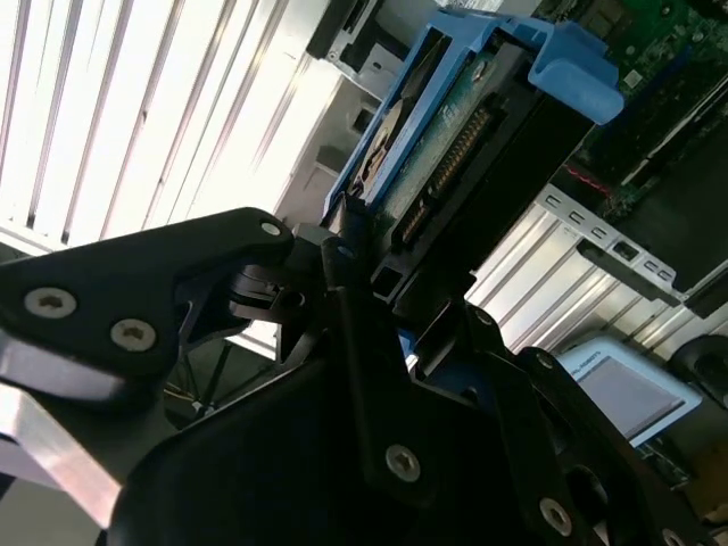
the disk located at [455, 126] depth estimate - 0.121 m
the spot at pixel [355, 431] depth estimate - 0.067 m
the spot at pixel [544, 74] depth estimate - 0.097 m
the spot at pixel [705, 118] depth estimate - 0.420 m
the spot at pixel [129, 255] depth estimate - 0.082 m
